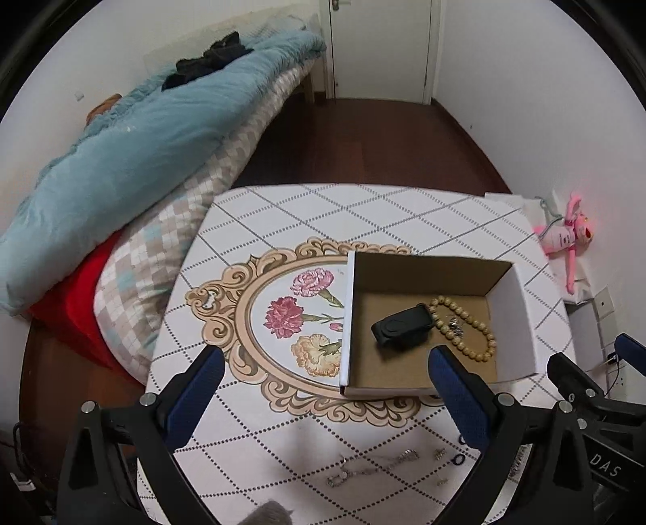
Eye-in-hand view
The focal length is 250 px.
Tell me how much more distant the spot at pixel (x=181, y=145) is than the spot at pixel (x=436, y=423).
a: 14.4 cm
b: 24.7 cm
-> a
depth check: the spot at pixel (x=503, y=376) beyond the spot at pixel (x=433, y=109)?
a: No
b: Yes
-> a
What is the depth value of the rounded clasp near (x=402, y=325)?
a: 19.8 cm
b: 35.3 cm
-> a
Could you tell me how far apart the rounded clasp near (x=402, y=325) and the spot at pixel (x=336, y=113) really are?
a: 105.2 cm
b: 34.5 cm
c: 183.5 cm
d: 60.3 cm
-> c
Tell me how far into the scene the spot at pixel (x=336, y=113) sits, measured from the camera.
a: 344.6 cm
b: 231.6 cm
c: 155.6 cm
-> c
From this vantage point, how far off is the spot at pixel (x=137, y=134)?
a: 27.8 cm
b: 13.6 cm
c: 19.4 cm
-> a
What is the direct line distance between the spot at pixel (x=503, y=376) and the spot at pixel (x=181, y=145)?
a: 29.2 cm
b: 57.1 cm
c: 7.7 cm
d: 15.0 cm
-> b
